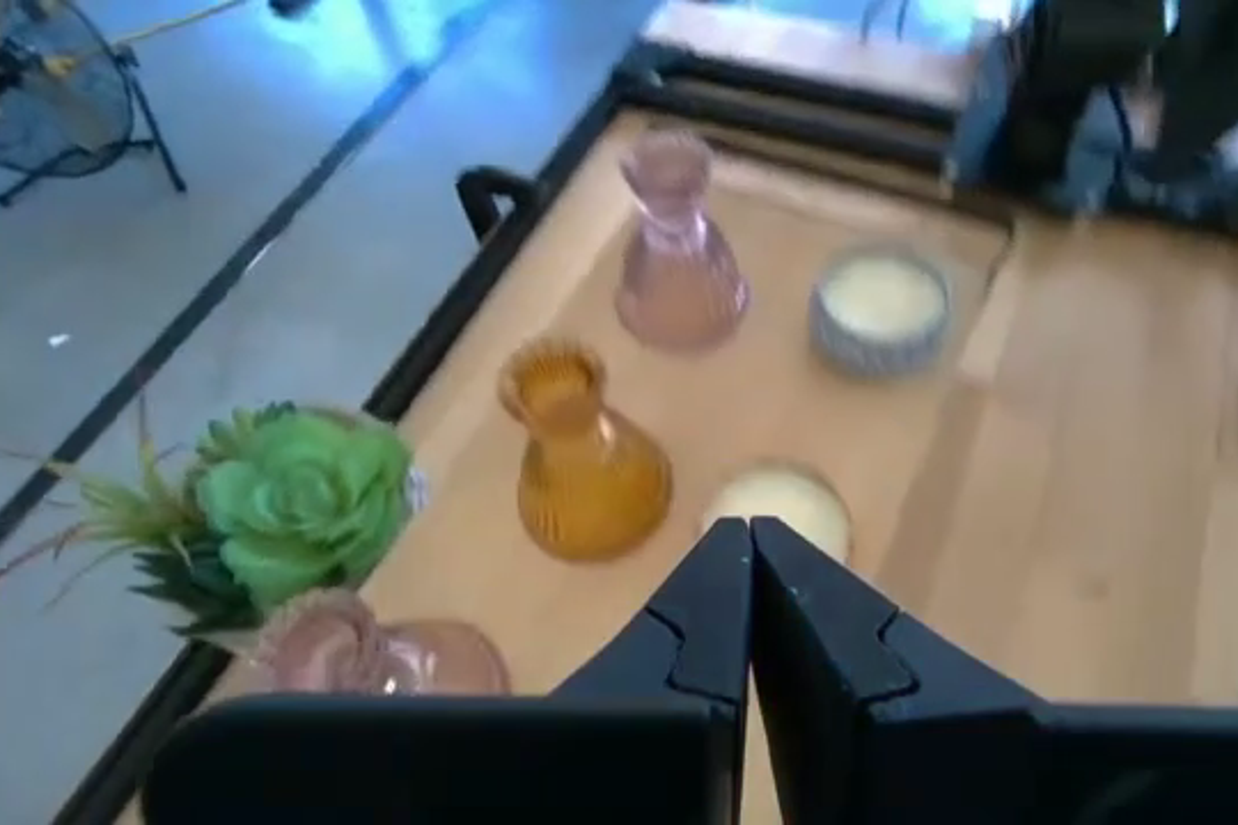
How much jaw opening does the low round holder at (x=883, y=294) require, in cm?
6.1 centimeters
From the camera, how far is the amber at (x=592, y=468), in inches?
11.6 inches
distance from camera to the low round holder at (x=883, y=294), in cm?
34.3 centimeters
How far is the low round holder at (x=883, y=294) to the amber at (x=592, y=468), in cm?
15.8 centimeters
